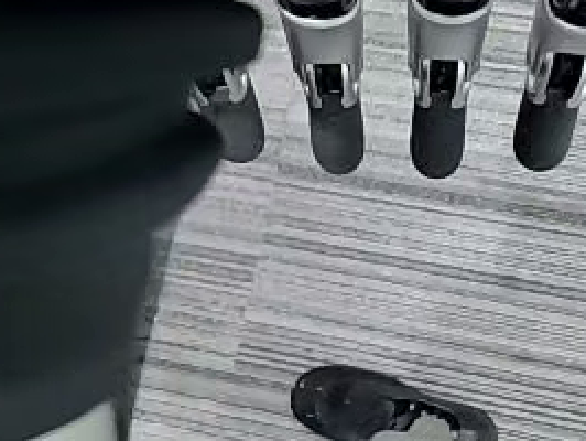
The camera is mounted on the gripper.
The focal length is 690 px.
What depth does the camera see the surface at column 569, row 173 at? Approximately 601 millimetres.
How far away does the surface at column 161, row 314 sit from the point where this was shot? Approximately 670 millimetres.
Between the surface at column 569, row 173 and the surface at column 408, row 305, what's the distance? Approximately 187 millimetres.
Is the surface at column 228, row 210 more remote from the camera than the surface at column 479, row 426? Yes.
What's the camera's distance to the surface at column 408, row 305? Approximately 611 millimetres.
